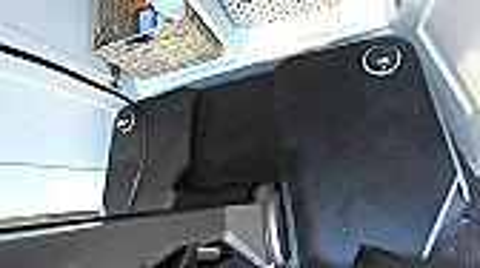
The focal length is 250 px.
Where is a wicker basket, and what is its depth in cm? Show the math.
Position in the image: (181, 47)
Edges: (95, 38), (215, 38)
Size in pixels = 215 - 95 = 120 px
Physical size: about 34.7 cm
Distance = focal length * physical size / size in pixels = 250 * 34.7 / 120 = 72.3 cm
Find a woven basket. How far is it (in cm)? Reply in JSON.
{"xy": [250, 12], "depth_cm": 67.5}
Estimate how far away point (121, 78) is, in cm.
81.3
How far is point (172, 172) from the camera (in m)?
0.508
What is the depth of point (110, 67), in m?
0.783
